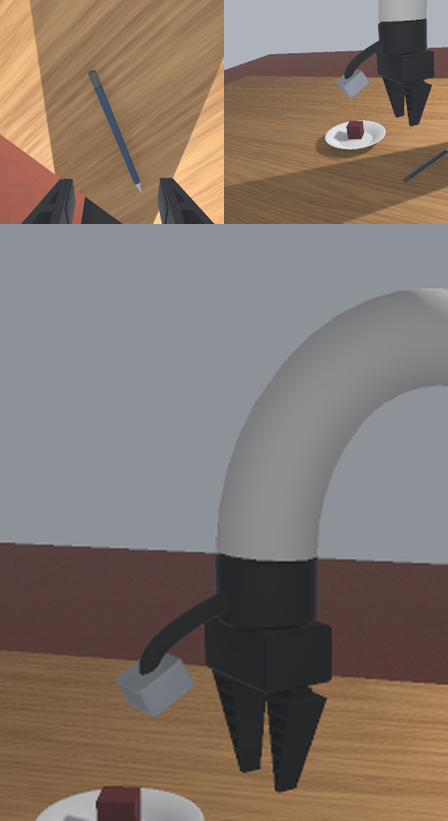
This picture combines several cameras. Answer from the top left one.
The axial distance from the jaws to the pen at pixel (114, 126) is 10.2cm.
